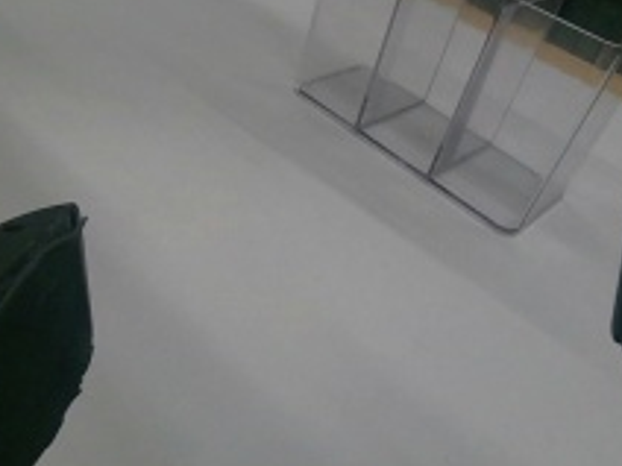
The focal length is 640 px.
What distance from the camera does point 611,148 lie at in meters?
0.348

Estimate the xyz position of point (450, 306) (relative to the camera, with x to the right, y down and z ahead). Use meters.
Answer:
(0.048, 0.025, 0.224)

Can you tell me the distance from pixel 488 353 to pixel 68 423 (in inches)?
5.10

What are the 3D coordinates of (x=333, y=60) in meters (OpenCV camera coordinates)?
(0.010, -0.079, 0.287)

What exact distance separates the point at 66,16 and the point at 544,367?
0.883ft

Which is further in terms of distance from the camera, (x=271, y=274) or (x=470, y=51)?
(x=470, y=51)

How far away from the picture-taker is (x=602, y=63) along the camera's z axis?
0.692ft

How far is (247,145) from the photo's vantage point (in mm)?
266

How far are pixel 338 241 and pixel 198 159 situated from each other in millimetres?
65

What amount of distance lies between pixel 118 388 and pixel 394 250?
113 millimetres

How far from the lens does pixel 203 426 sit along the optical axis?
168 mm

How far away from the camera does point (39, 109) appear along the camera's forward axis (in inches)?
9.82

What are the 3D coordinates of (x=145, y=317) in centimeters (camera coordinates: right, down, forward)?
(-4.9, 2.5, 18.8)

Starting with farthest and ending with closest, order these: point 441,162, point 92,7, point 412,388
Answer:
point 92,7
point 441,162
point 412,388

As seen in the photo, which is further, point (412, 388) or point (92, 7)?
point (92, 7)

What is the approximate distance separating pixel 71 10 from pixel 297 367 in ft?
0.761

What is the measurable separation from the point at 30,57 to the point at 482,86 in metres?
0.194

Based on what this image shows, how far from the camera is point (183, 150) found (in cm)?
25.2

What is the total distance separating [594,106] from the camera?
22.2 cm

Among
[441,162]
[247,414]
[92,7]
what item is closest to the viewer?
[247,414]

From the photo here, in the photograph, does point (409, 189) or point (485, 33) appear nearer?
point (485, 33)

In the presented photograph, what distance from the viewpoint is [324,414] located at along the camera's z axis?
0.590ft

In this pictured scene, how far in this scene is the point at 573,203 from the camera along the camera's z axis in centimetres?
29.5
